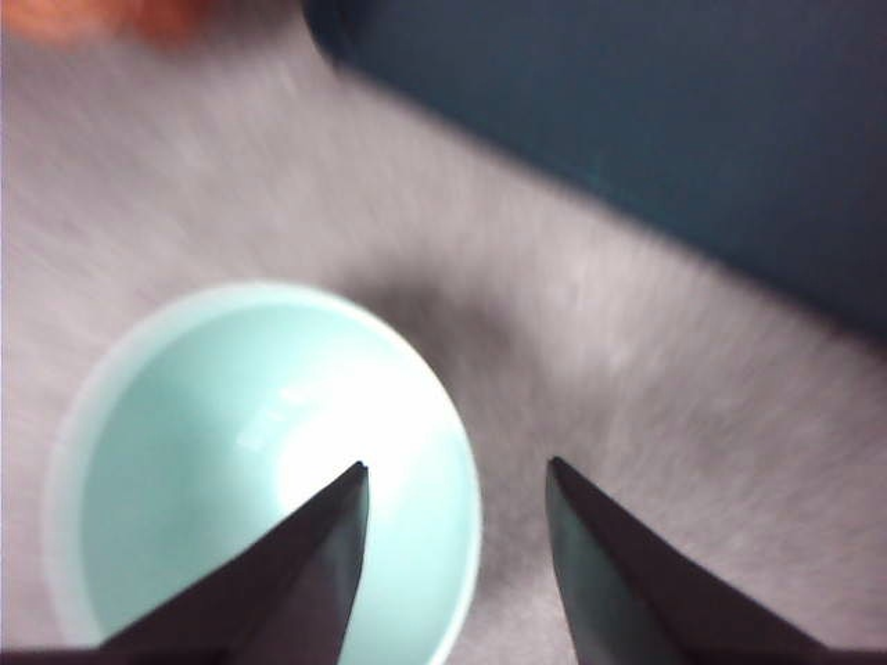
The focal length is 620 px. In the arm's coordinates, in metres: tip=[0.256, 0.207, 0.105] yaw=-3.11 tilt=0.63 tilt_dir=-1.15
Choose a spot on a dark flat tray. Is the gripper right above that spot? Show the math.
Dark flat tray: at (665, 123)
Going straight down, the gripper lands at: (524, 474)
Gap right in the picture ~ 0.050 m
Gap up in the picture ~ 0.112 m
Picture right, in the arm's axes = (cos(yaw), sin(yaw)) = (cos(-3.11), sin(-3.11)) = (-1.000, -0.032)
Picture up, in the arm's axes = (-sin(yaw), cos(yaw)) = (0.032, -1.000)
Move = gap right * picture right + gap up * picture up = 0.050 * (-1.000, -0.032) + 0.112 * (0.032, -1.000) = (-0.046, -0.114) m
Target = tip + move = (0.256, 0.207) + (-0.046, -0.114) = (0.210, 0.093) m
Distance to move = sqrt((-0.046)**2 + (-0.114)**2) = 0.123 m
Lined up (within 0.02 m)? 0.123 >= 0.02, so no
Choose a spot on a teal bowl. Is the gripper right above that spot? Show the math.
Teal bowl: at (180, 457)
Going straight down, the gripper lands at: (524, 474)
Gap right in the picture ~ -0.107 m
Gap up in the picture ~ 0.004 m
Picture right, in the arm's axes = (cos(yaw), sin(yaw)) = (cos(-3.11), sin(-3.11)) = (-1.000, -0.032)
Picture up, in the arm's axes = (-sin(yaw), cos(yaw)) = (0.032, -1.000)
Move = gap right * picture right + gap up * picture up = -0.107 * (-1.000, -0.032) + 0.004 * (0.032, -1.000) = (0.107, -0.001) m
Target = tip + move = (0.256, 0.207) + (0.107, -0.001) = (0.363, 0.206) m
Distance to move = sqrt(0.107**2 + (-0.001)**2) = 0.107 m
Lined up (within 0.02 m)? 0.107 >= 0.02, so no
